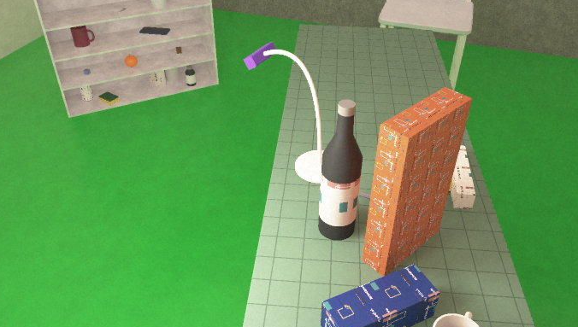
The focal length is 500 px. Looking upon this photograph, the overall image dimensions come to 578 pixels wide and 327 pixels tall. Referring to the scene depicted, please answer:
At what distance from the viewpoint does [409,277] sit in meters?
0.873

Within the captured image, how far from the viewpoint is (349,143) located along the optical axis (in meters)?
0.905

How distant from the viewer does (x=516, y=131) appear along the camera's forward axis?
2.466 metres

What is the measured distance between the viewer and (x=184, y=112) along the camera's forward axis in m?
2.580

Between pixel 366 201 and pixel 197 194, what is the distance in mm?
1105

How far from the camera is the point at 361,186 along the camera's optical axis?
116.3 cm

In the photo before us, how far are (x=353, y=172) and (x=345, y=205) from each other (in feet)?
0.262

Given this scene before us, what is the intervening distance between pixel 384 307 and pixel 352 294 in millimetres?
56

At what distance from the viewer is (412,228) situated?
37.05 inches

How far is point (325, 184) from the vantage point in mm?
959

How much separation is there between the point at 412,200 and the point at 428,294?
6.26 inches

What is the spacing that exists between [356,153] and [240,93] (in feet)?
6.205

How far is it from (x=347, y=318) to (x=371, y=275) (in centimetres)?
16.6

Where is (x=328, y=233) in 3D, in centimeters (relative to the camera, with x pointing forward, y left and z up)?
(102.4, -8.1, -14.2)

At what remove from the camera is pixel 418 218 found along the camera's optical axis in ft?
3.084

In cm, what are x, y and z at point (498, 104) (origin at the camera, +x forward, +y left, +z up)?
(266.4, -111.6, 31.4)

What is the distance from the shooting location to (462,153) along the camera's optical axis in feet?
3.922

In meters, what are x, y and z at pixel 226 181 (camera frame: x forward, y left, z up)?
(2.148, 0.266, -0.076)
